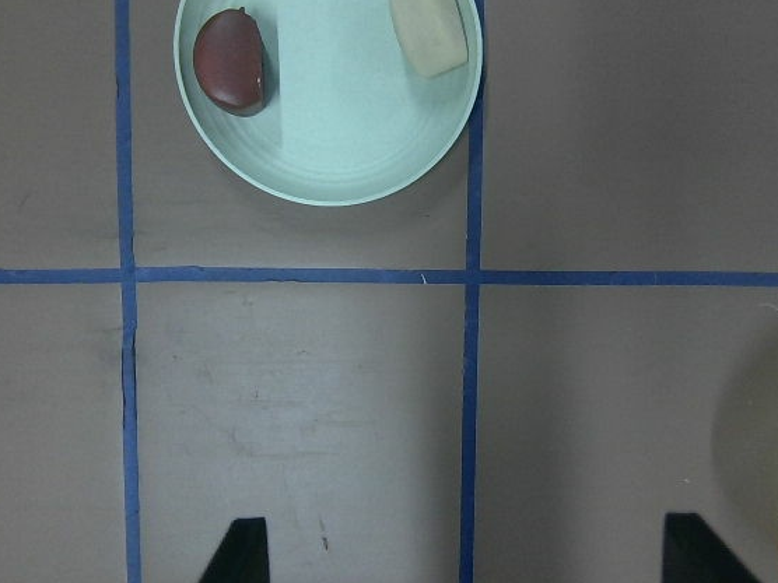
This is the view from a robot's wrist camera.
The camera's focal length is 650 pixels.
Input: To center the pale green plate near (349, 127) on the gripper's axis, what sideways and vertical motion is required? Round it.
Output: Left by 5 cm and up by 14 cm
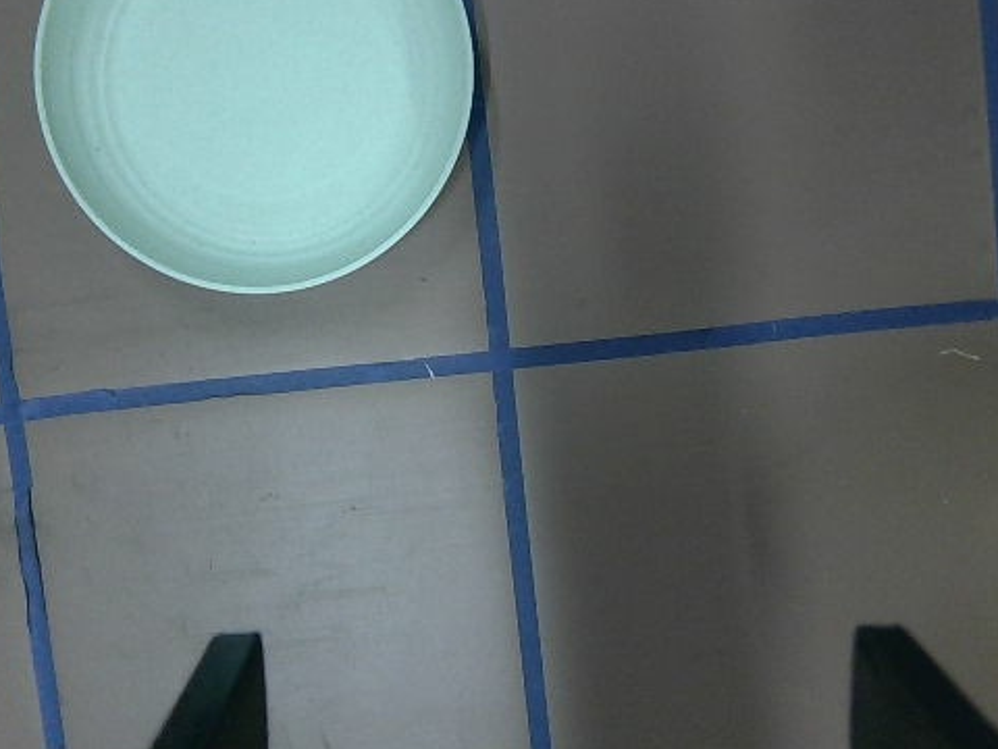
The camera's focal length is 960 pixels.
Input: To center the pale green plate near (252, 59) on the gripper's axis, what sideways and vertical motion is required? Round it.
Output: Left by 12 cm and up by 14 cm
